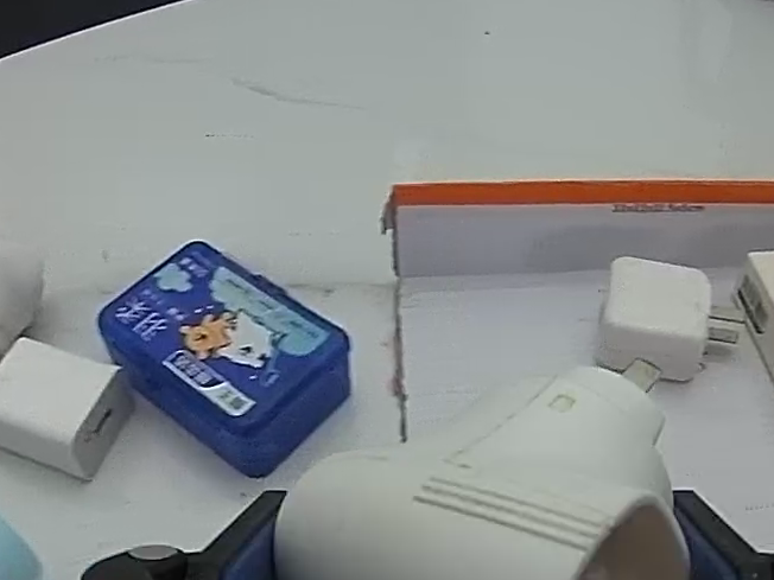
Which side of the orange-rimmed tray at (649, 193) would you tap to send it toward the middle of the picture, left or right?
right
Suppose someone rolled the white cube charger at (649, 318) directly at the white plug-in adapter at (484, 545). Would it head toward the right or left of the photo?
left
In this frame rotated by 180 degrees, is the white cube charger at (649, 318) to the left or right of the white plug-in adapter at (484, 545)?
left
